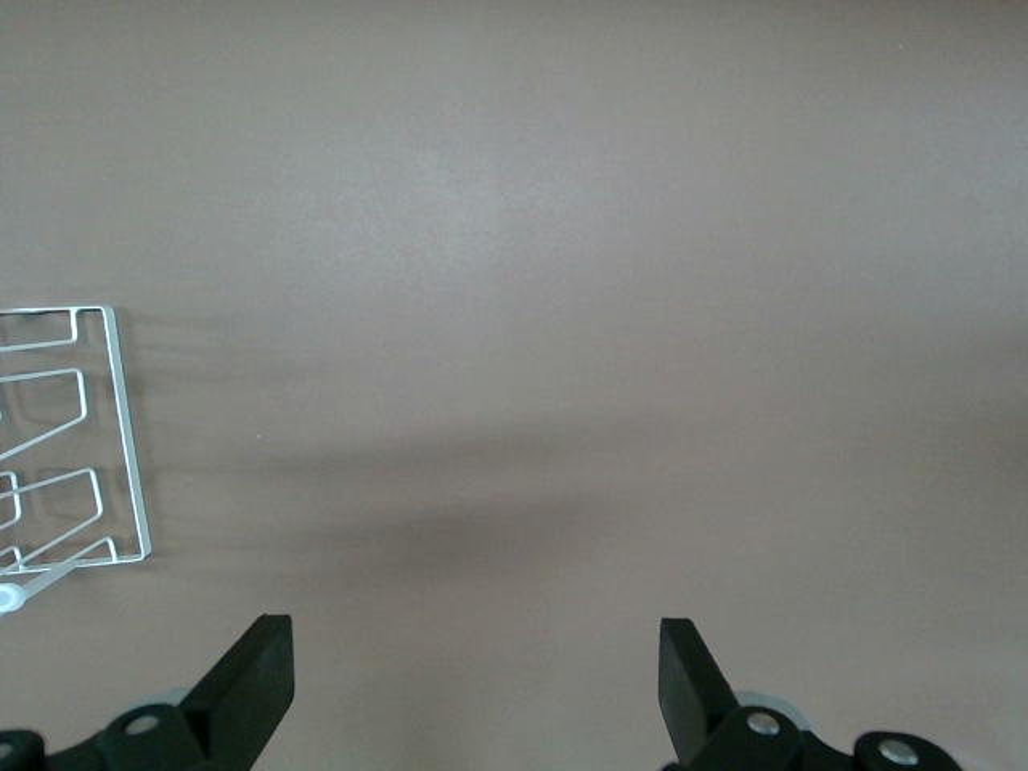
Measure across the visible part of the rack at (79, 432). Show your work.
Real size ≈ 23.3 cm
Edge pixels: (66, 307), (76, 567)
Size in pixels = √((76 - 66)² + (567 - 307)²) = 260 px
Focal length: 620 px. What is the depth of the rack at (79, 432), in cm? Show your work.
Distance from the camera = focal length · real size / size in pixels = 620 · 23.3 / 260 = 55.6 cm
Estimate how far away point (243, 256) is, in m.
0.532
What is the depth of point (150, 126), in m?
0.509
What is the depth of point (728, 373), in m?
0.585
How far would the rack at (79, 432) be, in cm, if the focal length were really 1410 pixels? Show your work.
Distance from the camera = focal length · real size / size in pixels = 1410 · 23.3 / 260 = 126.4 cm
